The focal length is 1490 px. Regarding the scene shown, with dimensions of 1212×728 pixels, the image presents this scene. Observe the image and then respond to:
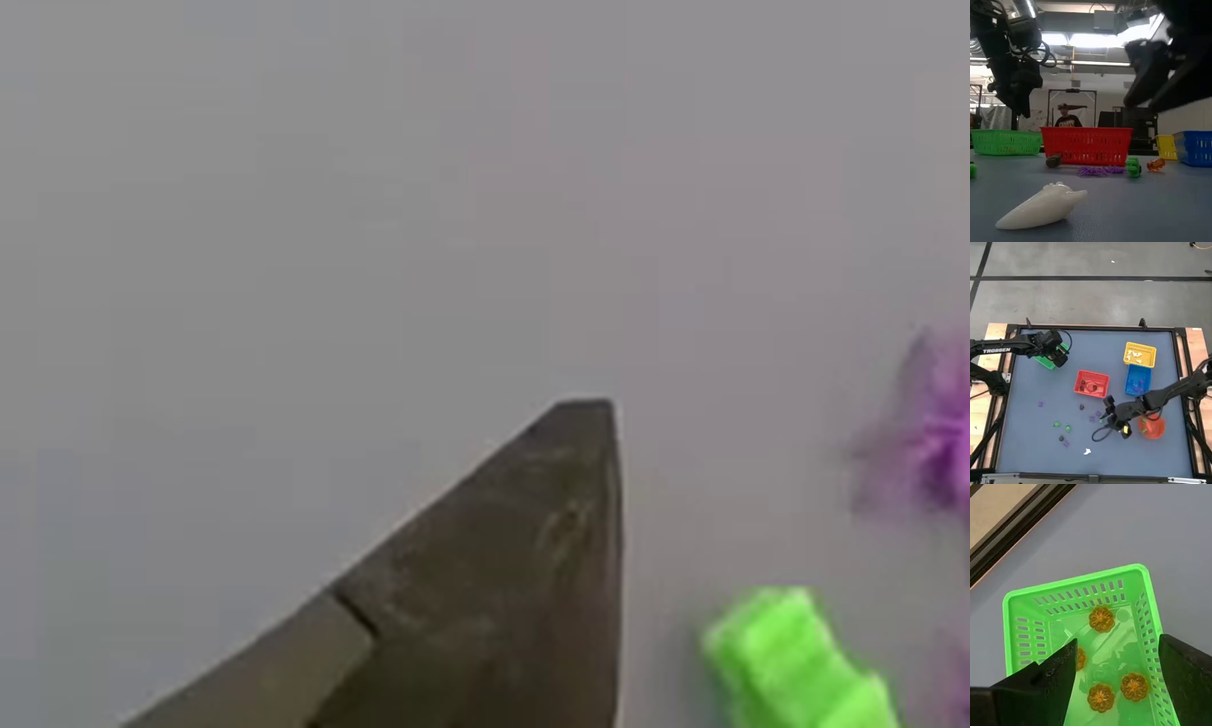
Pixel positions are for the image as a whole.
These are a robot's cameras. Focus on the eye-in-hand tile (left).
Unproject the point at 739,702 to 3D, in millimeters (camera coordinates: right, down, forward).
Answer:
(29, 38, 168)

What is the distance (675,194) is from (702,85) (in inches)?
0.70

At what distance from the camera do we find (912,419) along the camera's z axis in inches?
7.42

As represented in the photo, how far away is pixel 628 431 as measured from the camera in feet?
0.60

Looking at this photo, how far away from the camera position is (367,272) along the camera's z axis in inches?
7.28

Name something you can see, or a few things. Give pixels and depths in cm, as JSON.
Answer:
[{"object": "green trinket", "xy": [825, 720], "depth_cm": 15.9}]

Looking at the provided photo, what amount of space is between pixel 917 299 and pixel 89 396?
104mm

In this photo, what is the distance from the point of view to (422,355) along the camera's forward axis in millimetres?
183

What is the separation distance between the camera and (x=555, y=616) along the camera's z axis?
0.271 feet

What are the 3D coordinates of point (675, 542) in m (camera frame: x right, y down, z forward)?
(0.023, 0.021, 0.180)

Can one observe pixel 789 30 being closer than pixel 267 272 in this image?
No

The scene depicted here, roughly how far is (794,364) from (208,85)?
0.268ft

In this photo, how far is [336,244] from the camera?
0.18 metres

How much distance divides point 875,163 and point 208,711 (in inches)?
6.09

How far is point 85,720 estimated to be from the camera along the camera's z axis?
0.17 metres

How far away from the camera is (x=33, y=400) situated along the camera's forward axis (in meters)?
0.17
